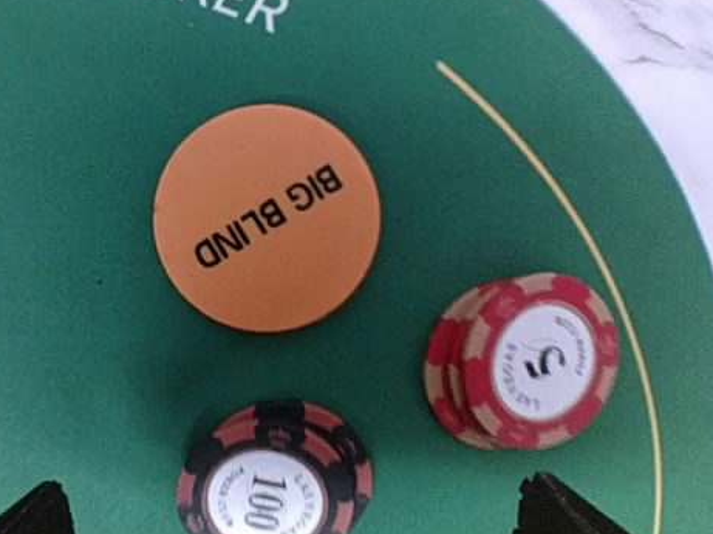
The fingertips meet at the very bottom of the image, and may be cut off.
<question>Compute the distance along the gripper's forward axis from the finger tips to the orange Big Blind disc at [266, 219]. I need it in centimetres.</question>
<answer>The orange Big Blind disc at [266, 219] is 4.3 cm ahead.</answer>
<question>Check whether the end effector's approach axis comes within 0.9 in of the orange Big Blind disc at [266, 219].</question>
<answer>nope</answer>
